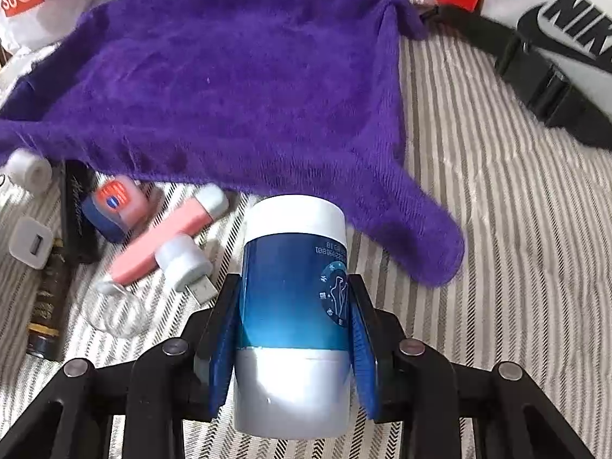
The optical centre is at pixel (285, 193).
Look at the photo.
1. Estimate where the small white bottle is relative to the camera in 3D, returning x, y, z in centimetres with axes x right, y up, z backward.
0.0, -2.7, -8.9
